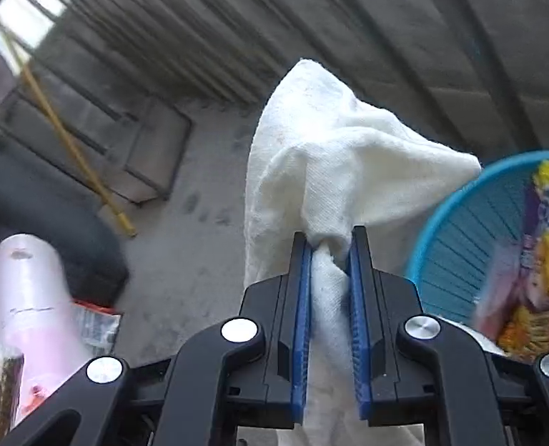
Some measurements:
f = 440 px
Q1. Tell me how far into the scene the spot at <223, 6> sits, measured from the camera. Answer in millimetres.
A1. 794mm

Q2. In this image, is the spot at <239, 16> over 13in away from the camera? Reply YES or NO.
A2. YES

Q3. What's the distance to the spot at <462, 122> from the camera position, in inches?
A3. 27.1in

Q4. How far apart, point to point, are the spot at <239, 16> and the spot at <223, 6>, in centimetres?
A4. 4.0cm

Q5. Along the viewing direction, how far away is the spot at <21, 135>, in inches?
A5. 60.6in

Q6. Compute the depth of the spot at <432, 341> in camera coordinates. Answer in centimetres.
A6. 7.5cm

